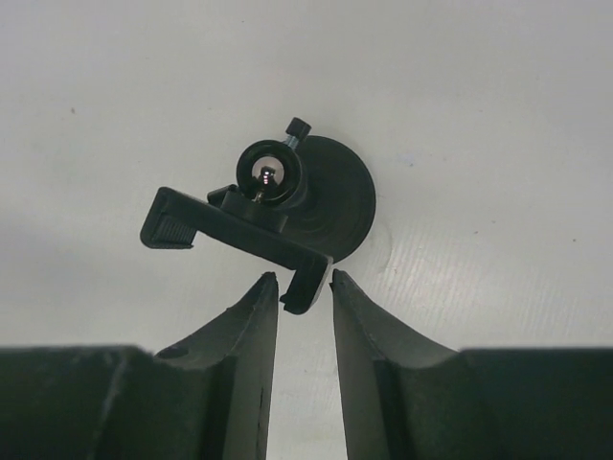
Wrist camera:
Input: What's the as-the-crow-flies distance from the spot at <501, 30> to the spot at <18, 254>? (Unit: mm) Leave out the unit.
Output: 479
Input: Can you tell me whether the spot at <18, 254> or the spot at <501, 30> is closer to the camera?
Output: spot at <501, 30>
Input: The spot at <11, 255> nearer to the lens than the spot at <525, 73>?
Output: No.
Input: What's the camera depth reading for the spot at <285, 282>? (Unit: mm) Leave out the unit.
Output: 325
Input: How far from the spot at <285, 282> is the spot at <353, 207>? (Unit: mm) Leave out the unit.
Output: 87
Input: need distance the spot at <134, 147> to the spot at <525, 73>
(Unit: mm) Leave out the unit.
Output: 344
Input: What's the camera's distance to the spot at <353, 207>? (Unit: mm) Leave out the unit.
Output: 306
